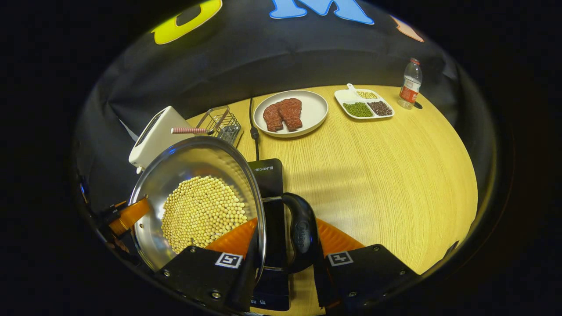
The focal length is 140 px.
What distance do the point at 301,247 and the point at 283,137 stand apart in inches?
11.39

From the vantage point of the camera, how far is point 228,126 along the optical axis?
0.36 meters

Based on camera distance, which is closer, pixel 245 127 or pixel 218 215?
pixel 218 215

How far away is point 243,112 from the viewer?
1.439 ft

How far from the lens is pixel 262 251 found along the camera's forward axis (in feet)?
0.28

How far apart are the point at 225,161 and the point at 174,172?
0.12 m

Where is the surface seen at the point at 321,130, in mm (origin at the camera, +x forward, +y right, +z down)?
(324, 97, -85)

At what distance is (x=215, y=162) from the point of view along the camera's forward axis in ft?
0.65

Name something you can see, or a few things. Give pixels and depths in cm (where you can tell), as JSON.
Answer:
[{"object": "small bottle", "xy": [411, 83]}, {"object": "cooktop", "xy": [268, 175], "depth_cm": 22.1}, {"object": "round wooden table", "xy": [386, 166], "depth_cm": 23.0}, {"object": "pot", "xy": [192, 162], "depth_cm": 20.7}]

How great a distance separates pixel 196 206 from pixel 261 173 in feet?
0.42

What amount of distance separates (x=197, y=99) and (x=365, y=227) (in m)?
0.68

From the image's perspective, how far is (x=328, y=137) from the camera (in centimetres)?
30.8

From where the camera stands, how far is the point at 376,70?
12.64 inches

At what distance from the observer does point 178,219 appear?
17.4 cm

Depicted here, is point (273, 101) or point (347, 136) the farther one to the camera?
point (273, 101)

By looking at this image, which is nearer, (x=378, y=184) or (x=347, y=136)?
(x=378, y=184)

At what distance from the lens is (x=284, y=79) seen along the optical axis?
41.2cm

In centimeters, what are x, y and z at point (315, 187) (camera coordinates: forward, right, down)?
(25.2, 6.3, 5.5)
